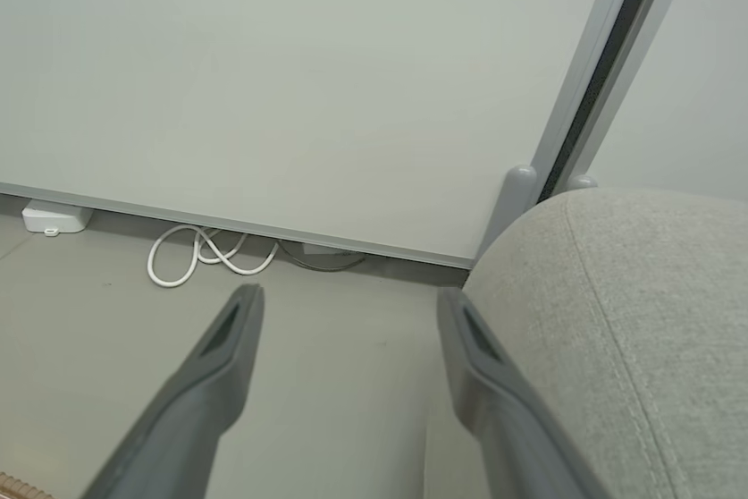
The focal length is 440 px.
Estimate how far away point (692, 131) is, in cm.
51.5
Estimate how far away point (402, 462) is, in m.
0.50
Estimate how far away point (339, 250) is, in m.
0.75
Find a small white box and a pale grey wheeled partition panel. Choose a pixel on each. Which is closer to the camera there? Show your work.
Small white box: at (54, 218), depth ≈ 71.5 cm
Pale grey wheeled partition panel: at (214, 84), depth ≈ 55.1 cm
Depths: 55.1 < 71.5
Closer: pale grey wheeled partition panel
